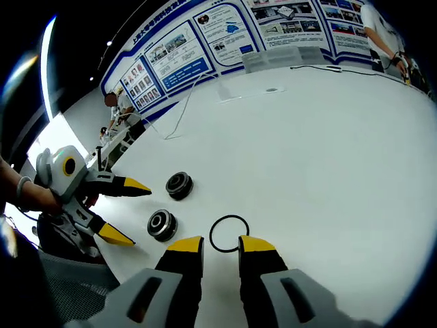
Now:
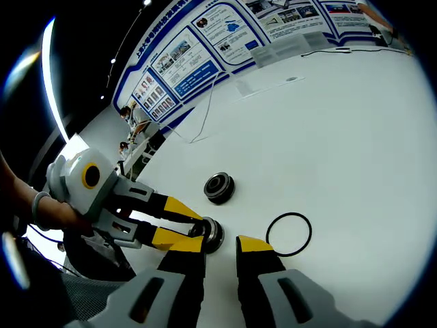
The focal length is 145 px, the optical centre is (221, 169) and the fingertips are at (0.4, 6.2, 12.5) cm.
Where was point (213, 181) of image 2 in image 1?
[174, 179]
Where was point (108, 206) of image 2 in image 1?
[77, 195]
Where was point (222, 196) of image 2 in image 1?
[180, 193]
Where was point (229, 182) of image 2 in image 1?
[187, 181]
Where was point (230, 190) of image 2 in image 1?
[187, 189]
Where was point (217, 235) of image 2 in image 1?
[170, 226]
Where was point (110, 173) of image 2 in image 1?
[83, 166]
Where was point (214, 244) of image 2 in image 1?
[166, 234]
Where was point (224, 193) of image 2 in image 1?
[182, 190]
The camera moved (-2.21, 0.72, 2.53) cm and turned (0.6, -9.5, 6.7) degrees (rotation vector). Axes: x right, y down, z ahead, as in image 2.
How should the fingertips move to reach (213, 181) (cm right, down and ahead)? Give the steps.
In image 1: (174, 179)
Lens distortion: too large to triangulate
Depth by eye ≈ 20.0 cm
Right of the camera = (x - centre x) × depth / focal length = (213 - 221) × 20.0 / 145 = -1.1 cm
Down from the camera = (y - centre y) × depth / focal length = (181 - 169) × 20.0 / 145 = 1.7 cm
From the fingertips = (right, down, depth) - fingertips = (-1.1, 1.7, 20.0) - (0.4, 6.2, 12.5) = (-1.5, -4.5, 7.5) cm
Between the fingers? no
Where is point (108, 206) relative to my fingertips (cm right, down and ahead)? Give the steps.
In image 1: (77, 195)
Lens distortion: too large to triangulate
Depth by eye ≈ 14.0 cm
Right of the camera ≈ -14.5 cm
Down from the camera ≈ 4.8 cm
From the fingertips = (right, down, depth) - fingertips = (-14.5, 4.8, 14.0) - (0.4, 6.2, 12.5) = (-14.9, -1.4, 1.5) cm
Between the fingers? no
